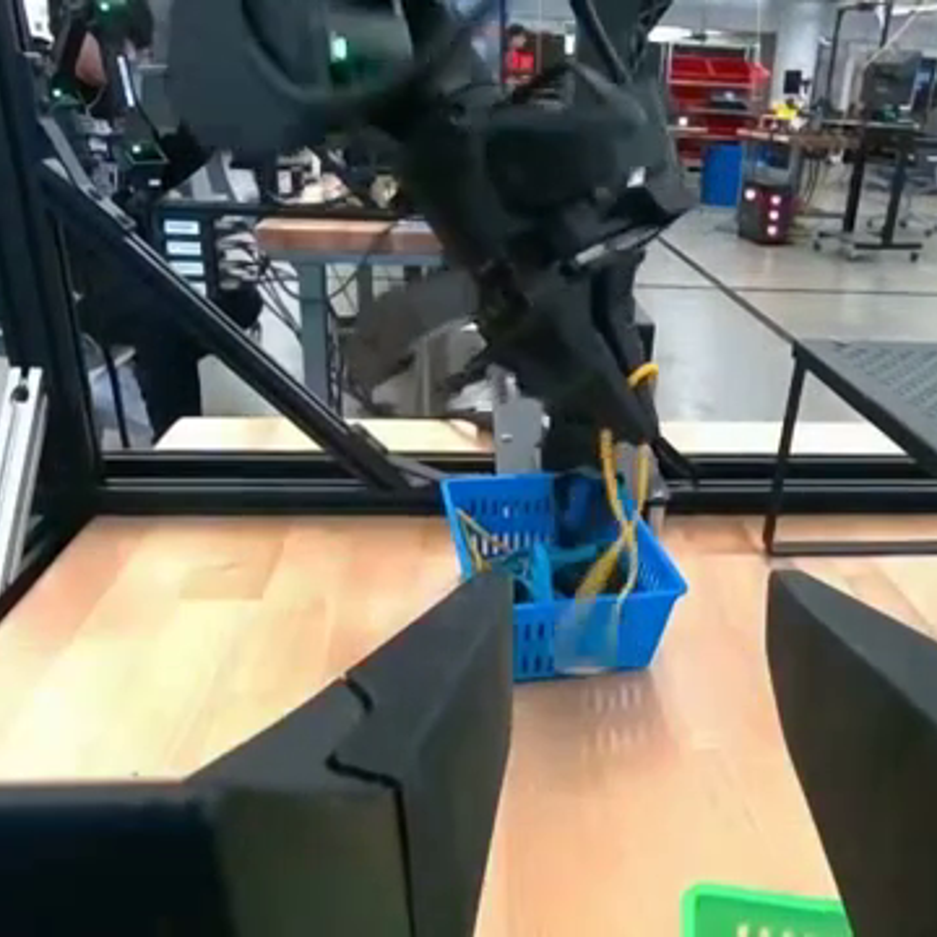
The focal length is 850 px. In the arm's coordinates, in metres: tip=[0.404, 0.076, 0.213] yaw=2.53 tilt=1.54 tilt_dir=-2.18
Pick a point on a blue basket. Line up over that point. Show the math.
Blue basket: pixel (503, 498)
Going straight down, the gripper lands: below the picture
Gap right in the picture ≈ -0.050 m
Gap up in the picture ≈ 0.408 m
Picture right, in the arm's axes = (cos(yaw), sin(yaw)) = (cos(2.53), sin(2.53)) = (-0.819, 0.574)
Picture up, in the arm's axes = (-sin(yaw), cos(yaw)) = (-0.574, -0.819)
Move = gap right * picture right + gap up * picture up = -0.050 * (-0.819, 0.574) + 0.408 * (-0.574, -0.819) = (-0.193, -0.363) m
Target = tip + move = (0.404, 0.076) + (-0.193, -0.363) = (0.211, -0.287) m
Distance to move = sqrt((-0.193)^2 + (-0.363)^2) = 0.411 m
Lined up before the move (within 0.02 m)? 0.411 >= 0.02, so no
